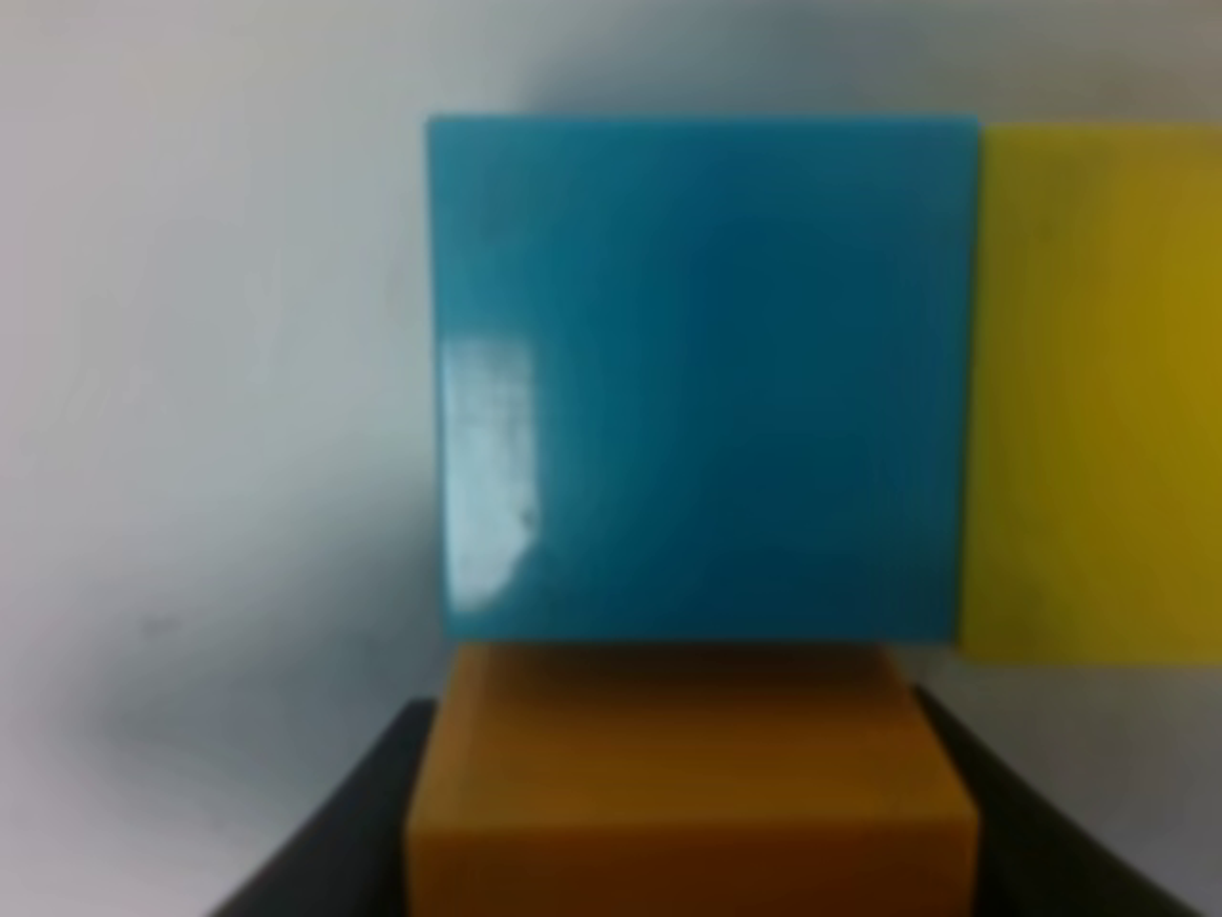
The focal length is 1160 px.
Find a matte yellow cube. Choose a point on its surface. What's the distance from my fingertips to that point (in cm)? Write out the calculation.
Where the fingertips would meet: pixel (639, 749), depth ≈ 12.0 cm
Matte yellow cube: pixel (1102, 392), depth ≈ 9.1 cm
Ahead = object depth − fingertip depth = 9.1 − 12.0 = -2.9 cm
Right of the fingertips ≈ 3.6 cm
Down from the fingertips ≈ -3.5 cm
Straight-line distance = √(ahead² + right² + down²) = √((-2.9)² + 3.6² + (-3.5)²) = 5.8 cm
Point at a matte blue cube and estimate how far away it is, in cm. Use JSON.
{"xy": [703, 381], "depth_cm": 9.1}
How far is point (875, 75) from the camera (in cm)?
13.5
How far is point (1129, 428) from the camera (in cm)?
9.2
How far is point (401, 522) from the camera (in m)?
0.136
